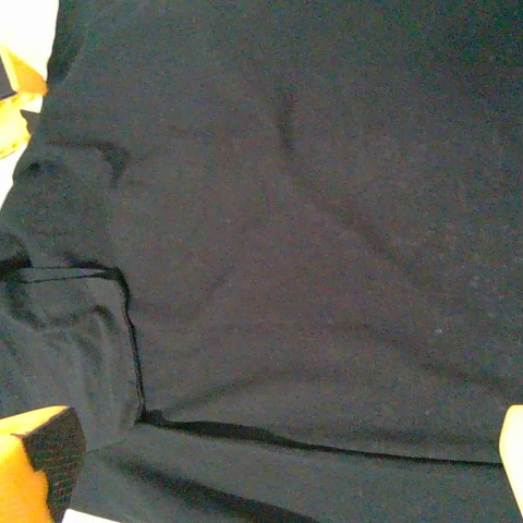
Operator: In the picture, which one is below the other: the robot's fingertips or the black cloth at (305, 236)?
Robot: the robot's fingertips
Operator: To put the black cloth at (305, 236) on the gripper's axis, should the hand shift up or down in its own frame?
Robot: down
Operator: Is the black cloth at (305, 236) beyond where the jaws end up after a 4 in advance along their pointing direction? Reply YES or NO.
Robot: YES
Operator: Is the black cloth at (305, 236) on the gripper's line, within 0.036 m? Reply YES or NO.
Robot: YES
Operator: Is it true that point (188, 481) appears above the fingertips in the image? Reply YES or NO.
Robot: NO
